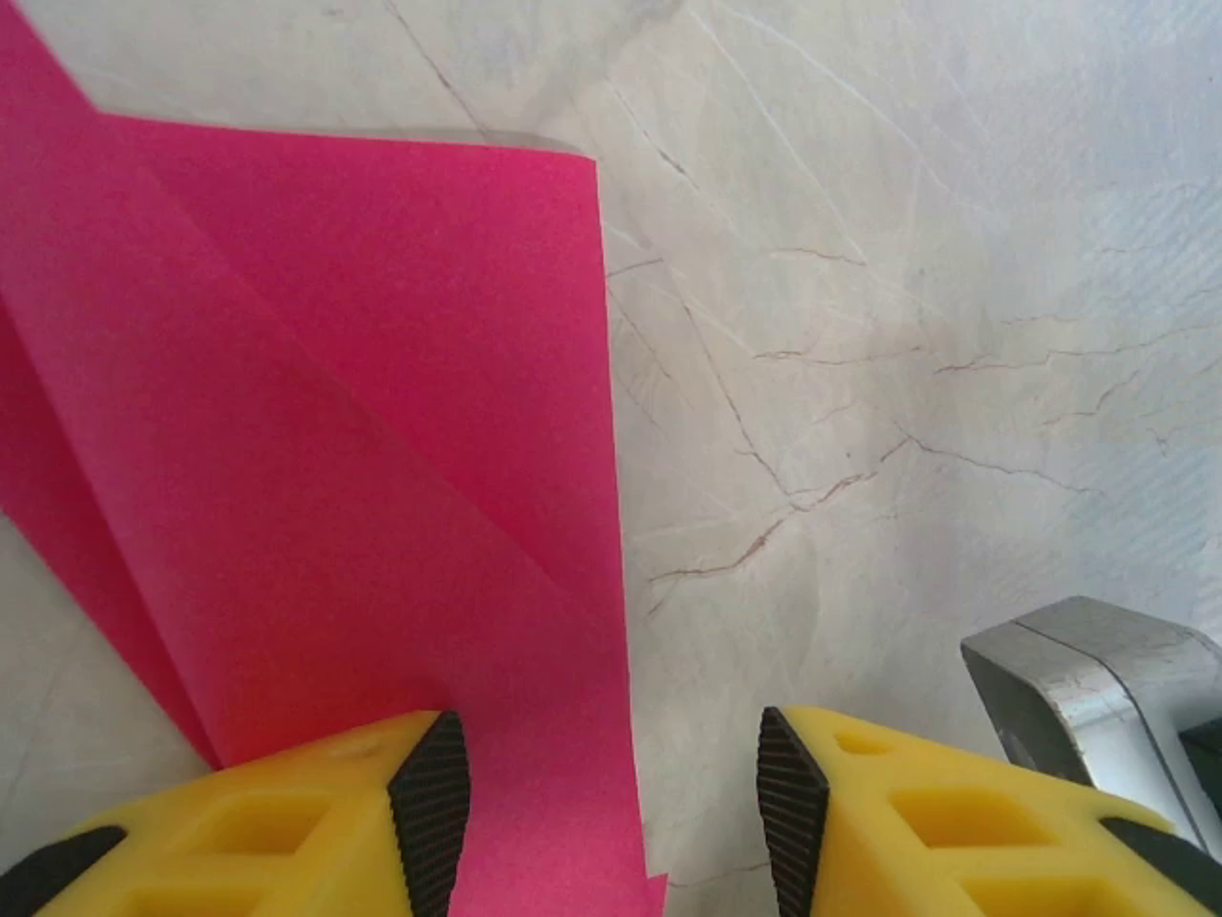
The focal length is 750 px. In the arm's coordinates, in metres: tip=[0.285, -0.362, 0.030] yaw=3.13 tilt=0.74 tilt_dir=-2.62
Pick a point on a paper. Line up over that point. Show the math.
Paper: at (344, 423)
Spot straight below the gripper: (551, 712)
Gap right in the picture ≈ -0.026 m
Gap up in the picture ≈ 0.041 m
Picture right, in the arm's axes = (cos(yaw), sin(yaw)) = (cos(3.13), sin(3.13)) = (-1.000, 0.012)
Picture up, in the arm's axes = (-sin(yaw), cos(yaw)) = (-0.012, -1.000)
Move = gap right · picture right + gap up · picture up = -0.026 · (-1.000, 0.012) + 0.041 · (-0.012, -1.000) = (0.026, -0.041) m
Target = tip + move = (0.285, -0.362) + (0.026, -0.041) = (0.311, -0.403) m
Length of the move = √(0.026² + (-0.041)²) = 0.049 m
Lined up already (within 0.02 m)? 0.049 ≥ 0.02, so no
